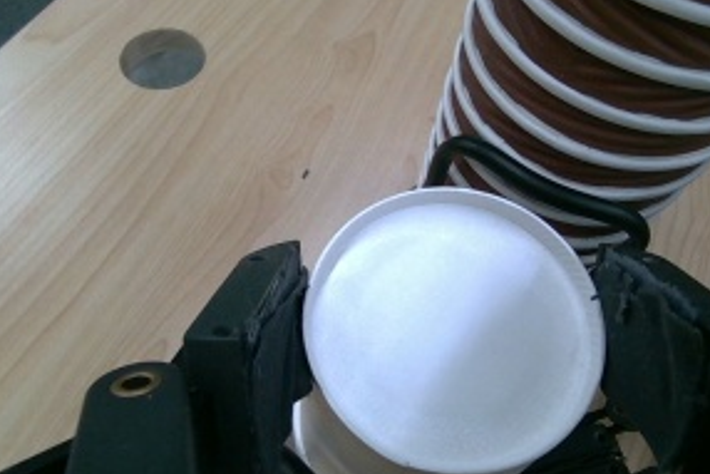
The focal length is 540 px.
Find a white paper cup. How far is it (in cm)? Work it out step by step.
Pixel: (455, 321)
Edge pixels: (327, 245), (538, 456)
Apparent span = sqrt((538 - 327)^2 + (456 - 245)^2) = 298 px
Physical span ≈ 5.2 cm
Distance = focal length * physical span / apparent span = 540 * 5.2 / 298 = 9.4 cm
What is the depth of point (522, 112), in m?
0.143
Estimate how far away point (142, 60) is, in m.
0.322
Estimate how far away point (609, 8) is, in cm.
11.3
